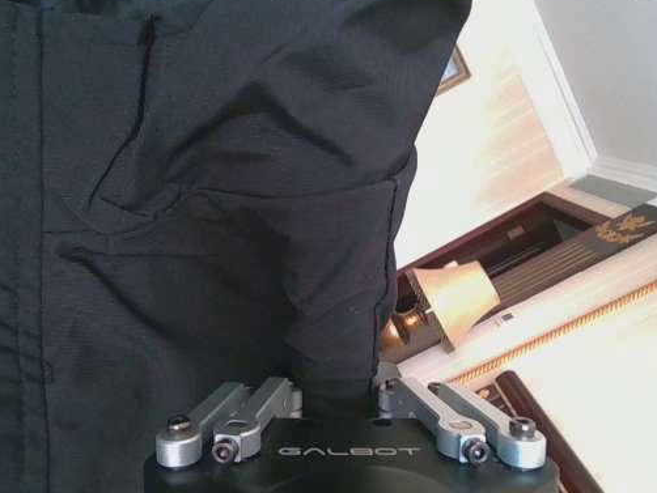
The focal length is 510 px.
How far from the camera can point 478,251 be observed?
3649 mm

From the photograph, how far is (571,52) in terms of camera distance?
3198 millimetres

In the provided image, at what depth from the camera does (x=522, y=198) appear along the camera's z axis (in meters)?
3.693

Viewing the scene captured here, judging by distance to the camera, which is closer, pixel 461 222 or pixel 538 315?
pixel 538 315

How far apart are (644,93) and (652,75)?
150 mm

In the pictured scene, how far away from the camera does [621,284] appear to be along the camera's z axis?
230.2 cm

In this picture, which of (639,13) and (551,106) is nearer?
(639,13)

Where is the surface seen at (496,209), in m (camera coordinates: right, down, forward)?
(1.195, -0.261, 3.711)

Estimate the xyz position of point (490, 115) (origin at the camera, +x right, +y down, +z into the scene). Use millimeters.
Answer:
(1092, -888, 3533)

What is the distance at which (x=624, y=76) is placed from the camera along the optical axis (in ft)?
9.218

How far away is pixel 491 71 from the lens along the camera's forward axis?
11.333 feet

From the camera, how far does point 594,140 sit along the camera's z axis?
11.504 feet

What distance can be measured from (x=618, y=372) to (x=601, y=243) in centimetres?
97.4

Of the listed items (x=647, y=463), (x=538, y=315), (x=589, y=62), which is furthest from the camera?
(x=589, y=62)

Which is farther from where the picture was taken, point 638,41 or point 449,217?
point 449,217

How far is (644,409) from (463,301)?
2.708 ft

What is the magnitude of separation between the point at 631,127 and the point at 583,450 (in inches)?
83.86

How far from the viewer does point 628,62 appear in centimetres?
270.4

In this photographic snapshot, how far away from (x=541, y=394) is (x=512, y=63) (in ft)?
7.721

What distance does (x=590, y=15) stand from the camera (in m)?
2.805

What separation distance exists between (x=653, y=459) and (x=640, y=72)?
79.29 inches

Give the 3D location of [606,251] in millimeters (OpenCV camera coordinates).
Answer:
(1360, 26, 2555)

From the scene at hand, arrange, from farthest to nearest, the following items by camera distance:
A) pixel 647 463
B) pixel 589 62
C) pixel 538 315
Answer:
pixel 589 62, pixel 538 315, pixel 647 463
